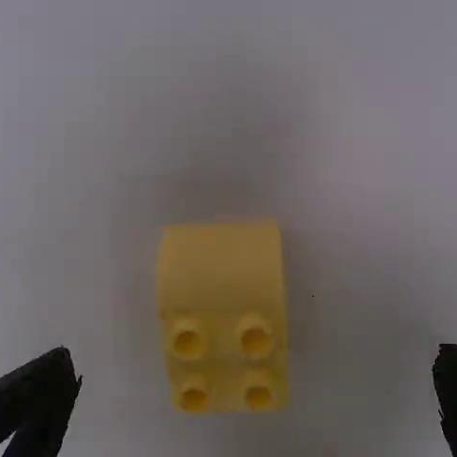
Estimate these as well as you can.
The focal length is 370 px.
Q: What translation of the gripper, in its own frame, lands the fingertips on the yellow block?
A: left 0.7 cm, up 1.4 cm, forward 0.1 cm
